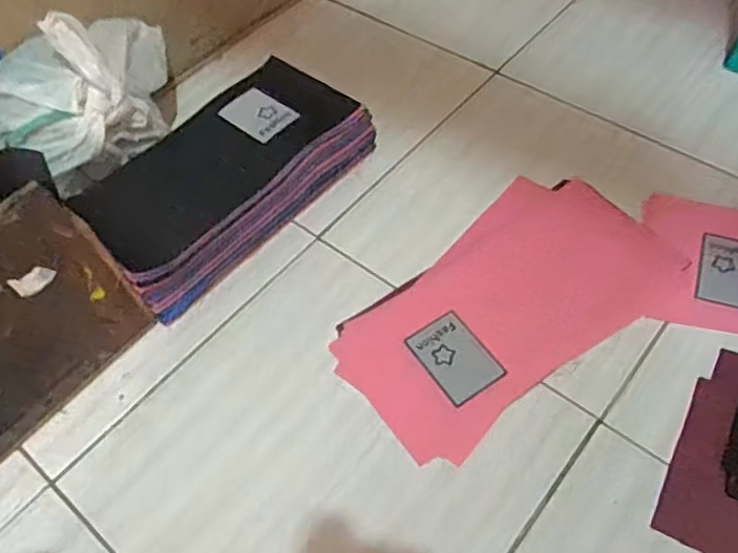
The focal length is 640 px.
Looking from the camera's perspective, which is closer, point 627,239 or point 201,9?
point 627,239

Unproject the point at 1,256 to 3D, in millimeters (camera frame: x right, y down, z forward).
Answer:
(-325, -18, 578)

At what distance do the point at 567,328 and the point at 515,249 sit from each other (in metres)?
0.12

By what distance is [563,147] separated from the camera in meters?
0.89

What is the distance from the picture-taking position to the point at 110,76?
0.74m

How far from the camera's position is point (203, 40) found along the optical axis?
101.7 cm

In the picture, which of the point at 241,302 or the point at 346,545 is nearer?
the point at 346,545

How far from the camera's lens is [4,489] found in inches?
26.35

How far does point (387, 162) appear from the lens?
0.88m

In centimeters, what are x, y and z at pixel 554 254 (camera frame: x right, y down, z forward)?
(23.2, -2.7, 78.8)

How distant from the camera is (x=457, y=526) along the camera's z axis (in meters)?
0.60

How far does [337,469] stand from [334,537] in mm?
64

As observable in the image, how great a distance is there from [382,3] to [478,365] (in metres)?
0.71

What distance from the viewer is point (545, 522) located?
0.59 meters

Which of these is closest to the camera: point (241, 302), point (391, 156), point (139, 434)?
point (139, 434)

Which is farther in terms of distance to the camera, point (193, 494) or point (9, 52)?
point (9, 52)

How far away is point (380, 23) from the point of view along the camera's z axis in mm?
1097

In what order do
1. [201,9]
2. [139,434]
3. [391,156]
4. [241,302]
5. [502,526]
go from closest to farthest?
[502,526], [139,434], [241,302], [391,156], [201,9]

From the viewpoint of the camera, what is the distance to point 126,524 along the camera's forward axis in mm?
635

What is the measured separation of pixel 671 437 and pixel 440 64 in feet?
2.18

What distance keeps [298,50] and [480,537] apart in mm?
795

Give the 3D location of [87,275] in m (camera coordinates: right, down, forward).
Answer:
(-0.283, -0.001, 0.654)

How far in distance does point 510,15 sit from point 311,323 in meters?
0.66
